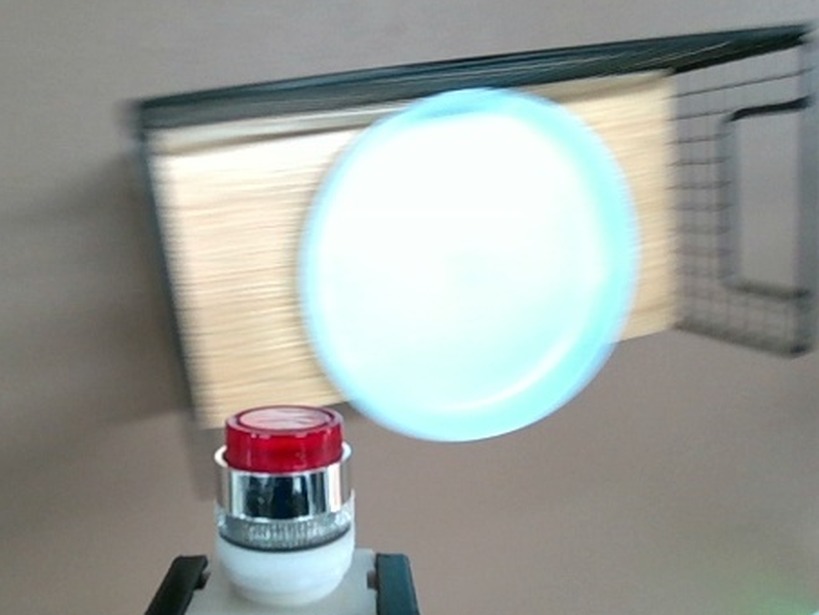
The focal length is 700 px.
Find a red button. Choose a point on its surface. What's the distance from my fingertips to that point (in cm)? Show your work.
Where the fingertips would meet: at (290, 594), depth ≈ 16.4 cm
Red button: at (266, 438), depth ≈ 13.0 cm
Forward = object depth - fingertip depth = 13.0 - 16.4 = -3.4 cm
Right of the fingertips ≈ -0.2 cm
Down from the fingertips ≈ -4.2 cm
Straight-line distance = sqrt(forward^2 + right^2 + down^2) = sqrt((-3.4)^2 + (-0.2)^2 + (-4.2)^2) = 5.4 cm
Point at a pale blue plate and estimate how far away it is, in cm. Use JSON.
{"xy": [470, 239], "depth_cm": 38.4}
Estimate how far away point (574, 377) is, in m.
0.409
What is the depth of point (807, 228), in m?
0.638
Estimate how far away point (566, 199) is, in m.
0.394
